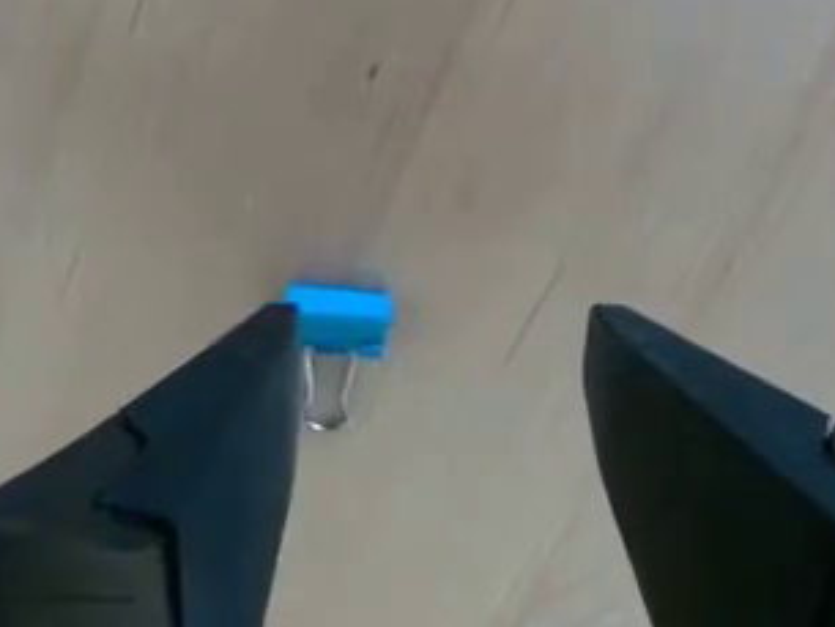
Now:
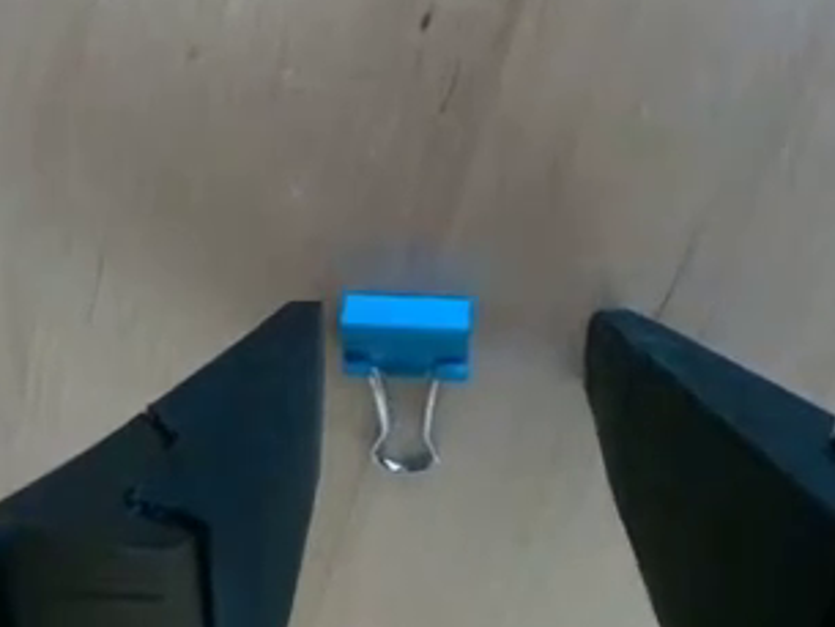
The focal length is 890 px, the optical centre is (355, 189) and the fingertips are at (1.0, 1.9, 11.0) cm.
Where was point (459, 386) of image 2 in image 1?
[376, 363]
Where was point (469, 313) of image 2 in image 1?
[389, 304]
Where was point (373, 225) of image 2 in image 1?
[316, 228]
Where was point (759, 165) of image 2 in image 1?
[615, 194]
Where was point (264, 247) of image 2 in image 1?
[222, 246]
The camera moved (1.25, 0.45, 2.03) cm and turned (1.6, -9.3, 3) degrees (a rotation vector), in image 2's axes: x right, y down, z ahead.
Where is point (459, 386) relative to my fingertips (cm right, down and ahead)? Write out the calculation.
Same point in image 1: (376, 363)
Lens distortion: small
Without the rotation = (376, 363) rotated by (-1.6, 9.3, -3) degrees = (533, 387)
Shift in x = 533 - 459 = 74 px
Pixels from centre = 533 - 355 = 178 px
Depth = (focal length * move right - pixels from centre * move ahead) / shift = (890 * 1.25 - 178 * 2.03) / 74 = (1112.5 - 361.34) / 74 = 751.16 / 74 = 10.2 cm
Right of the camera = (x - centre x) * depth / focal length = (459 - 355) * 10.2 / 890 = 1.2 cm
Down from the camera = (y - centre y) * depth / focal length = (386 - 189) * 10.2 / 890 = 2.3 cm
Offset = (right, down, depth) - fingertips = (1.2, 2.3, 10.2) - (1.0, 1.9, 11.0) = (0.2, 0.4, -0.8) cm
If I closed now, would that point be between the fingertips? yes
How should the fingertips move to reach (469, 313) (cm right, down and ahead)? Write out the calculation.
Same point in image 1: (389, 304)
Lens distortion: small
Without the rotation = (389, 304) rotated by (-1.6, 9.3, -3) degrees = (543, 326)
Shift in x = 543 - 469 = 74 px
Pixels from centre = 543 - 355 = 188 px
Depth = (focal length * move right - pixels from centre * move ahead) / shift = (890 * 1.25 - 188 * 2.03) / 74 = (1112.5 - 381.64) / 74 = 730.86 / 74 = 9.9 cm
Right of the camera = (x - centre x) * depth / focal length = (469 - 355) * 9.9 / 890 = 1.3 cm
Down from the camera = (y - centre y) * depth / focal length = (313 - 189) * 9.9 / 890 = 1.4 cm
Offset = (right, down, depth) - fingertips = (1.3, 1.4, 9.9) - (1.0, 1.9, 11.0) = (0.3, -0.5, -1.1) cm
If I closed now, would that point be between the fingertips? yes
